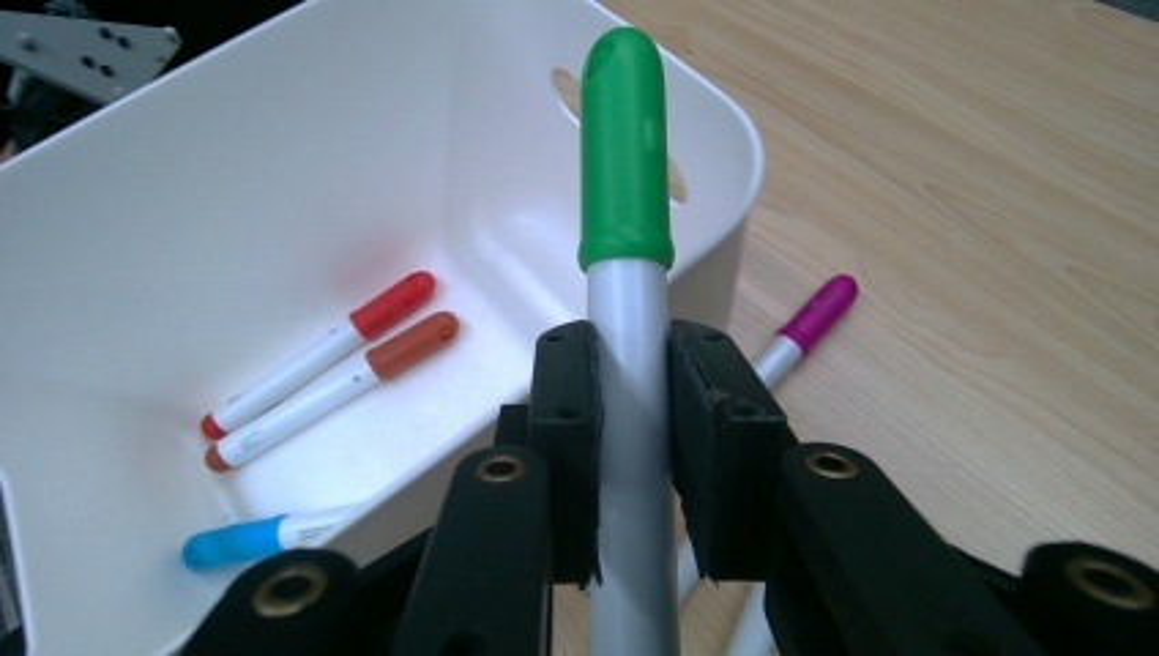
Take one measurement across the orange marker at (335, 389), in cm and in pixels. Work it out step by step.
Actual span: about 13.3 cm
Edge pixels: (209, 463), (455, 320)
Span in pixels = sqrt((455 - 209)^2 + (463 - 320)^2) = 285 px
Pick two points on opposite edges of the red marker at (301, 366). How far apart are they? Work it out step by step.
Actual span: about 13.3 cm
Edge pixels: (203, 432), (432, 279)
Span in pixels = sqrt((432 - 203)^2 + (432 - 279)^2) = 275 px
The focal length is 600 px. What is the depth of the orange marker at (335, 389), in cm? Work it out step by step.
Depth = focal length * actual span / span in pixels = 600 * 13.3 / 285 = 28.0 cm
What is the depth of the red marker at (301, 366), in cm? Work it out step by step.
Depth = focal length * actual span / span in pixels = 600 * 13.3 / 275 = 29.0 cm
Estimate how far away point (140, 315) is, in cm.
25.2
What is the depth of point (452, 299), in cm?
31.6
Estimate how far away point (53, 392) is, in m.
0.241
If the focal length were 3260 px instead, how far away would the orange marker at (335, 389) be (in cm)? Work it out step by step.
Depth = focal length * actual span / span in pixels = 3260 * 13.3 / 285 = 152.1 cm
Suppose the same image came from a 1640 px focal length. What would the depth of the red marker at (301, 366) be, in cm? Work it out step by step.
Depth = focal length * actual span / span in pixels = 1640 * 13.3 / 275 = 79.3 cm
